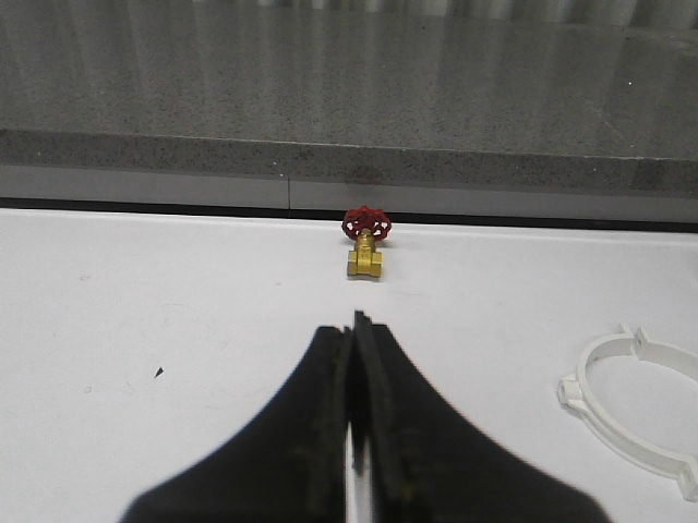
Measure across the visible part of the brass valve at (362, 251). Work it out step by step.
Actual size: about 2.9 cm
Edges: (351, 251), (381, 253)
Size in the image = sqrt((381 - 351)^2 + (253 - 251)^2) = 30 px
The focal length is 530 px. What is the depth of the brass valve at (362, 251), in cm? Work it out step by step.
Distance = focal length * actual size / size in the image = 530 * 2.9 / 30 = 51.2 cm
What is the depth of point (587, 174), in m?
0.572
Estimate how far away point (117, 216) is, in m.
0.604
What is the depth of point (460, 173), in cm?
57.3
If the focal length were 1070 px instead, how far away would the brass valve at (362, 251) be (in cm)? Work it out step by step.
Distance = focal length * actual size / size in the image = 1070 * 2.9 / 30 = 103.4 cm
